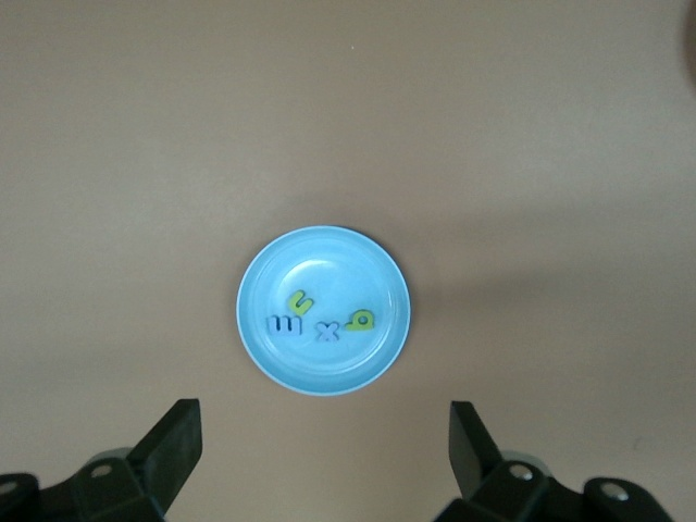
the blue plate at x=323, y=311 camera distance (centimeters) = 50.6
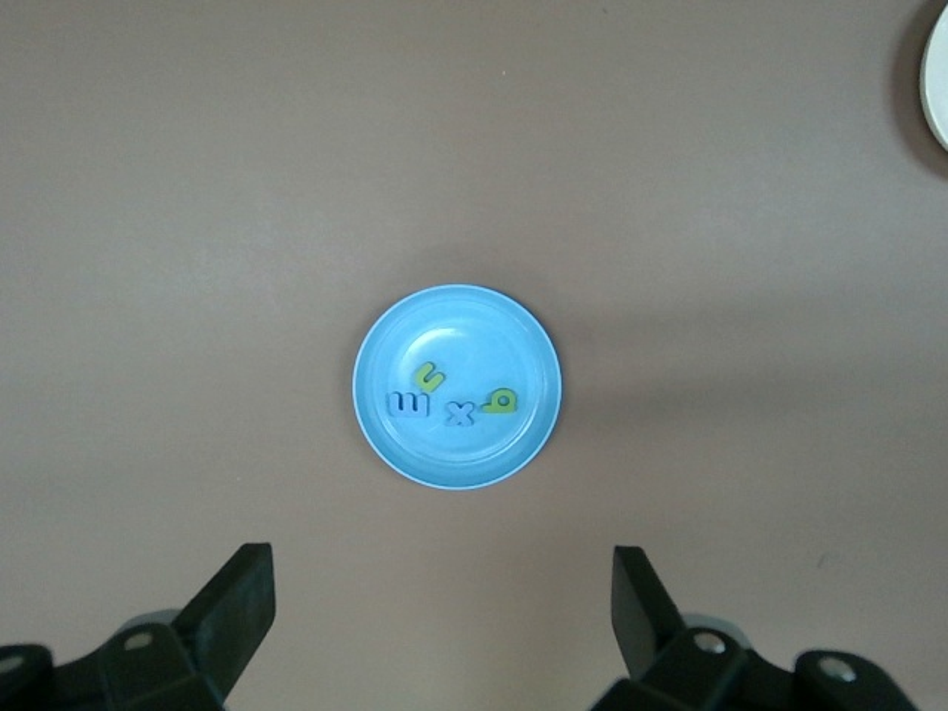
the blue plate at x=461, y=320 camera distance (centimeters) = 56.2
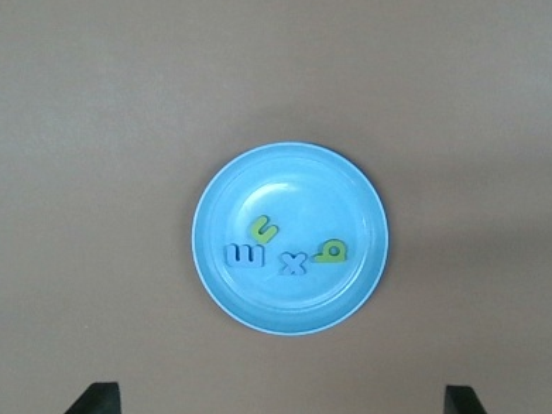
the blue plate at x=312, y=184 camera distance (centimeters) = 57.0
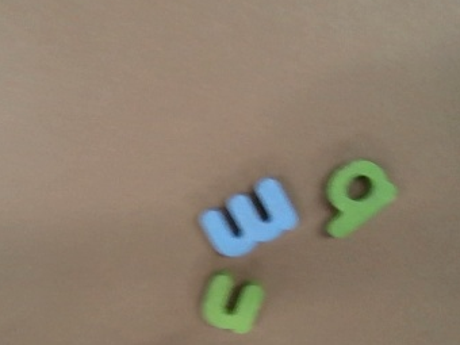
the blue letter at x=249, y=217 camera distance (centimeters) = 22.5
